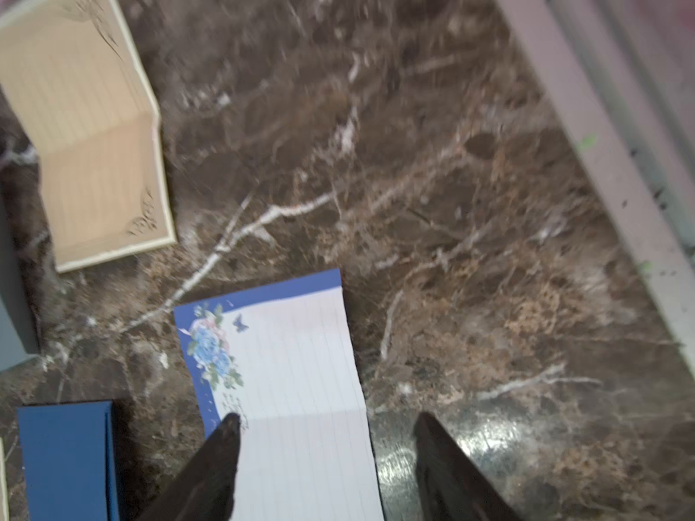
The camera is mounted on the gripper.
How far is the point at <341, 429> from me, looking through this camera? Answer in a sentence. From the lens, the point at <341, 429> is about 19.0 centimeters away.
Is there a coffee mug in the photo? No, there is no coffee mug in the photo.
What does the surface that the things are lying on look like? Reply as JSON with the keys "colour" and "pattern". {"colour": "brown", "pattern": "marbled with pale veins"}
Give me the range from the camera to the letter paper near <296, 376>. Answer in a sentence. The distance from the camera to the letter paper near <296, 376> is 19.2 centimeters.
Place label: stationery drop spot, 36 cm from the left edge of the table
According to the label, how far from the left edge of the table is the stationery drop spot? The label puts the stationery drop spot 36 cm from the left edge of the table.
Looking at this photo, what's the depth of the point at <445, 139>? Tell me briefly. The depth of the point at <445, 139> is 17.9 centimeters.
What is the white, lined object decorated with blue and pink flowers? A sheet of letter paper
